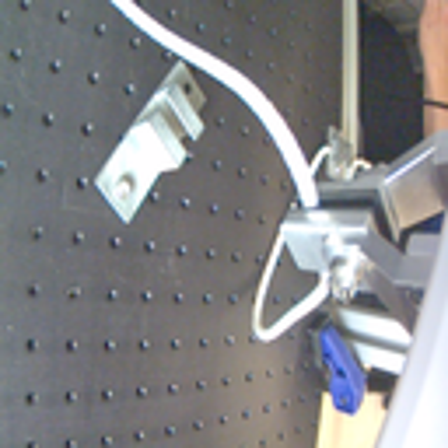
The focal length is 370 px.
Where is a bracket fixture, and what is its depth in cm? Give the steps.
Position in the image: (148, 138)
Edges: (130, 126), (181, 162)
Apparent size = √((181 - 130)² + (162 - 126)²) = 62 px
Real size ≈ 3.7 cm
Depth = focal length × real size / apparent size = 370 × 3.7 / 62 = 22.1 cm
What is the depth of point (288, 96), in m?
0.318
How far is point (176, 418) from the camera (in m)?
0.252
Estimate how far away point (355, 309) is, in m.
0.350
